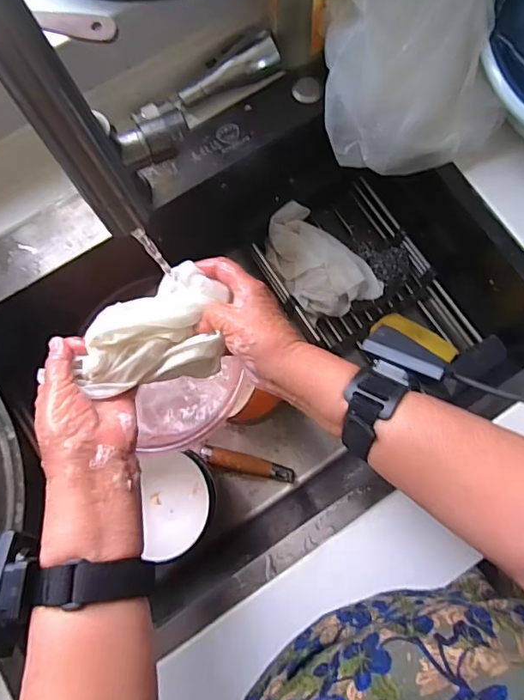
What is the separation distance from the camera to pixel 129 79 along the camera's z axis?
516 millimetres

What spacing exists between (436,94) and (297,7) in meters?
0.164

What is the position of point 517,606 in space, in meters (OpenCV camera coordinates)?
(0.168, 0.167, 0.333)

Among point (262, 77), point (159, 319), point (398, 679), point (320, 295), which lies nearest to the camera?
point (398, 679)

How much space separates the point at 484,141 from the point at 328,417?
350mm

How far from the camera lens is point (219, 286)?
0.425 m

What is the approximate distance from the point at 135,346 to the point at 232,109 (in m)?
0.308

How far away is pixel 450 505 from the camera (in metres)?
0.314

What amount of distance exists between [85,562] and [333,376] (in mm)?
199

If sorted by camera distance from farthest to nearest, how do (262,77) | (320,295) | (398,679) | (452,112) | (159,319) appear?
1. (320,295)
2. (262,77)
3. (452,112)
4. (159,319)
5. (398,679)

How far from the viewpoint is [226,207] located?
642 mm

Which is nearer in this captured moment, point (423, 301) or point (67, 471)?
point (67, 471)

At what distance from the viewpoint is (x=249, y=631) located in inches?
18.62

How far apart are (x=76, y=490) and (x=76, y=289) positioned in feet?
1.144

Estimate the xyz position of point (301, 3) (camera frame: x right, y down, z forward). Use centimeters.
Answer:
(3.9, -34.2, 45.8)

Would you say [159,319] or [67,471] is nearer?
[67,471]

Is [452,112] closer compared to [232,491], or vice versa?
[452,112]

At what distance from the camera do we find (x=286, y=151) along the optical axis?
2.010ft

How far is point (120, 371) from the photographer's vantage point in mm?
411

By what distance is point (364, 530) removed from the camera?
47.5cm

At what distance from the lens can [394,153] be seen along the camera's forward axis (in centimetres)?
49.5

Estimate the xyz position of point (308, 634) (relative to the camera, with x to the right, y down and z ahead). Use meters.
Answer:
(0.034, 0.201, 0.370)

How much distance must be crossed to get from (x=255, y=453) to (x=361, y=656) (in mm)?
407
